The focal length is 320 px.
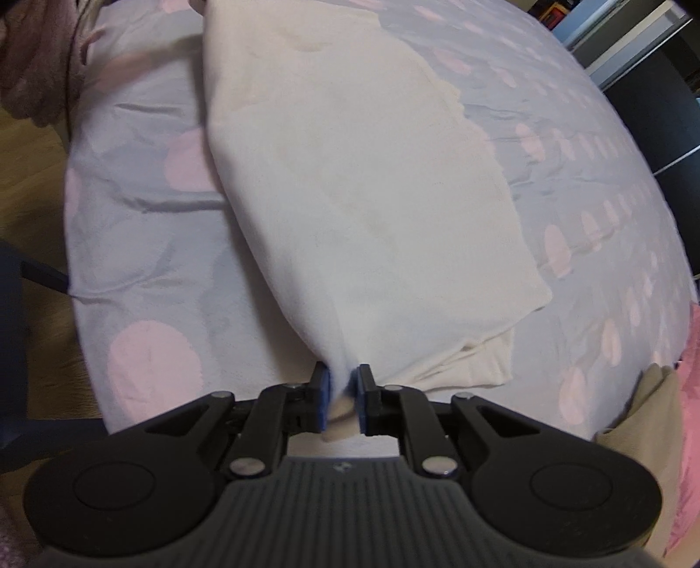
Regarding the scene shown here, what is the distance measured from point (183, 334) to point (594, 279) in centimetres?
50.1

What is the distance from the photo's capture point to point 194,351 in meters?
0.188

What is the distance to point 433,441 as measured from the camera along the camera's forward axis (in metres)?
0.065

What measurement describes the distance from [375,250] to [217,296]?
105 millimetres

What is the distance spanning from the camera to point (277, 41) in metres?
0.223

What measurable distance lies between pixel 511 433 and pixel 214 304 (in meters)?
0.183

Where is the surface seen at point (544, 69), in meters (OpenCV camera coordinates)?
(0.540, -0.613, 0.607)

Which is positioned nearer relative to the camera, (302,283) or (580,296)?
(302,283)

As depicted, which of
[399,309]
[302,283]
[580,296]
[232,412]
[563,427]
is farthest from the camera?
[580,296]

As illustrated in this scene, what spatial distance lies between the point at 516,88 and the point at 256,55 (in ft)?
1.636

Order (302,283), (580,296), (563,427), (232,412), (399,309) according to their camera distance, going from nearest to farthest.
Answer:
(232,412)
(302,283)
(399,309)
(563,427)
(580,296)

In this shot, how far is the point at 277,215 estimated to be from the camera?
182 mm

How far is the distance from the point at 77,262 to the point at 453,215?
0.287 m

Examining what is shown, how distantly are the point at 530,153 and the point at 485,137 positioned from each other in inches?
4.04

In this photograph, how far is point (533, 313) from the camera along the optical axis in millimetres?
299

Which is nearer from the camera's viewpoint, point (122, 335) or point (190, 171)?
point (122, 335)

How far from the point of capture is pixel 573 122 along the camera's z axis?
0.537 metres

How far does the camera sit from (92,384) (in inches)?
6.34

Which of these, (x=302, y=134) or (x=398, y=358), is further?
(x=302, y=134)

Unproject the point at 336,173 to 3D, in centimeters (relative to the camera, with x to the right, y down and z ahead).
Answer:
(-0.6, -8.3, 21.4)

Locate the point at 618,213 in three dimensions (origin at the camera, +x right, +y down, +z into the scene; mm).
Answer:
(575, -170, 495)

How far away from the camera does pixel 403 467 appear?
56 mm

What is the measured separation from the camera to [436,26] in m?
0.433
